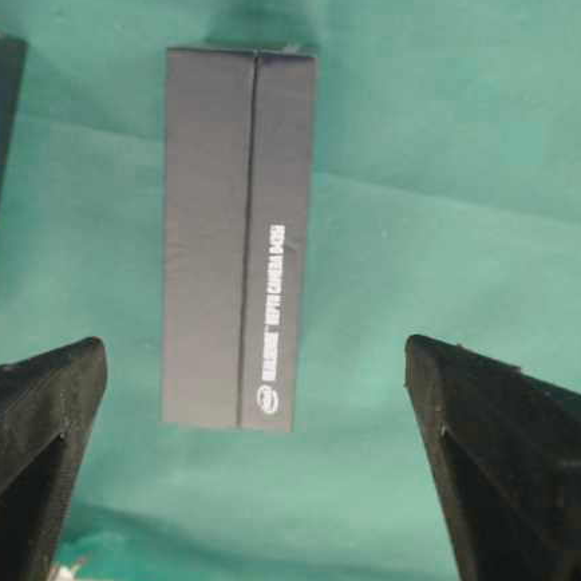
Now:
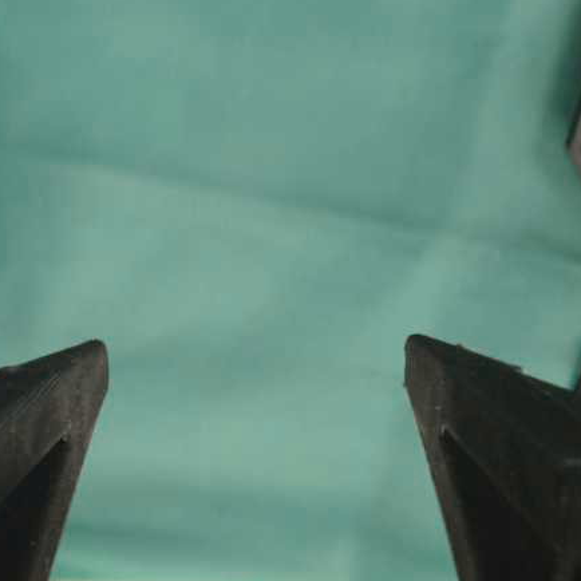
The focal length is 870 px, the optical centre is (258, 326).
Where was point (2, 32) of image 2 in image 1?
[371, 56]
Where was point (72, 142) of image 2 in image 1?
[428, 168]
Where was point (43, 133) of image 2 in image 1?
[398, 159]
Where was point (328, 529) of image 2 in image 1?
out of view
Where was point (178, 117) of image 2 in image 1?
[543, 143]
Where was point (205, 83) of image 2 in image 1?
[577, 108]
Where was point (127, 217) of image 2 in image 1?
[474, 247]
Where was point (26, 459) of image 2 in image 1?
on the gripper
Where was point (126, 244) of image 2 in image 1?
[468, 275]
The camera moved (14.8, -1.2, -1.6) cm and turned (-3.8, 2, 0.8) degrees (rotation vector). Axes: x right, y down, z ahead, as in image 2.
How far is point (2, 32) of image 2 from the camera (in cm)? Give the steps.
Match in image 1: (371, 56)
Lens distortion: small
With the camera's turn undone = (371, 56) rotated by (3.8, -2, -0.8) degrees = (338, -9)
Parallax in x = 338 - 2 = 336 px
Pixels from centre = 338 - 258 = 80 px
Depth = (focal length * move right - pixels from centre * move ahead) / parallax = (870 * 14.8 - 80 * (-1.6)) / 336 = (12876 - (-128)) / 336 = 13004 / 336 = 38.7 cm
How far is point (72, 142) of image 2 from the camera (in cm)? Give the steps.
Match in image 1: (428, 168)
Lens distortion: small
With the camera's turn undone = (428, 168) rotated by (3.8, -2, -0.8) degrees = (396, 107)
Parallax in x = 396 - 72 = 324 px
Pixels from centre = 396 - 258 = 138 px
Depth = (focal length * move right - pixels from centre * move ahead) / parallax = (870 * 14.8 - 138 * (-1.6)) / 324 = (12876 - (-220.8)) / 324 = 13096.8 / 324 = 40.4 cm
